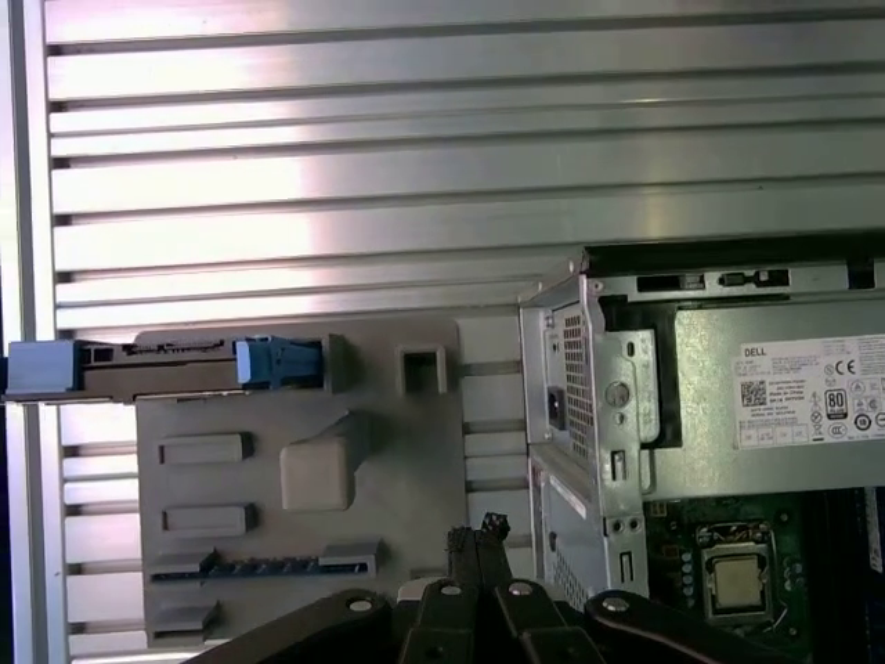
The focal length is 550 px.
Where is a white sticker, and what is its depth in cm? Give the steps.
Pixel: (809, 390)
Endpoints: (807, 340), (814, 443)
Apparent size = √((814 − 807)² + (443 − 340)²) = 103 px
Actual size ≈ 4.2 cm
Depth = focal length × actual size / apparent size = 550 × 4.2 / 103 = 22.4 cm
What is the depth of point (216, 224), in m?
0.376
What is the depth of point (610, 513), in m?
0.205
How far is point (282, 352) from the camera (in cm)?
25.3
